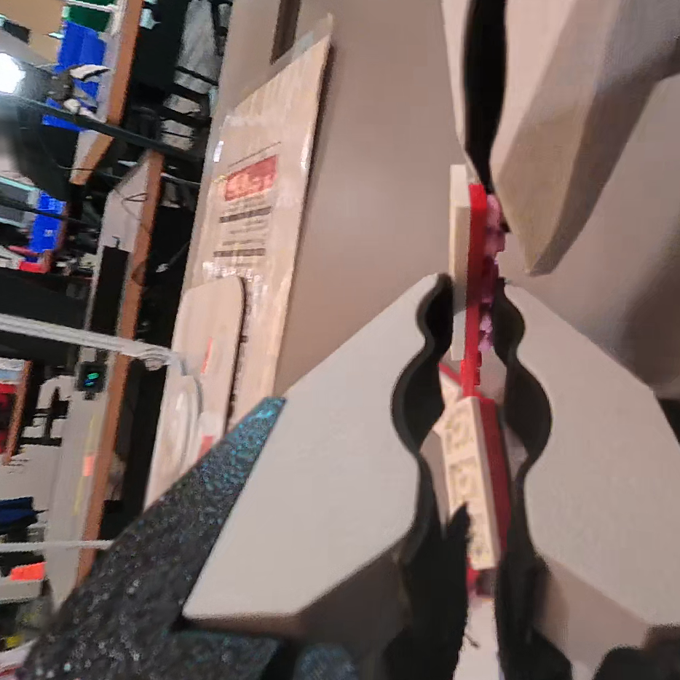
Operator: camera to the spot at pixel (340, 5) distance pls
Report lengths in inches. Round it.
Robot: 14 in
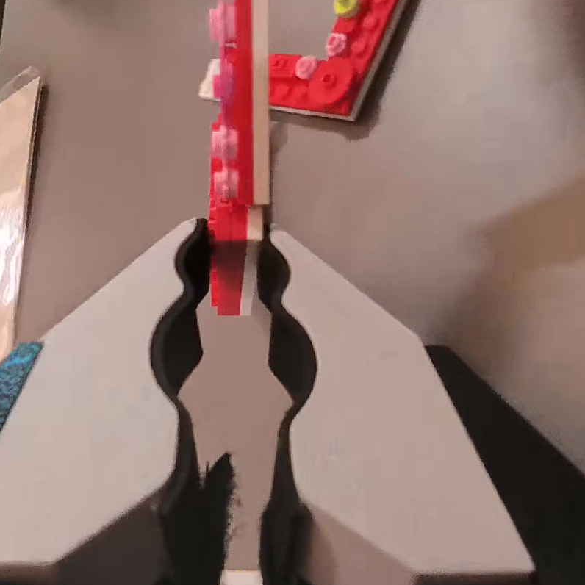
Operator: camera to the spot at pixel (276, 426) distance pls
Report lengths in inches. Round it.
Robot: 7 in
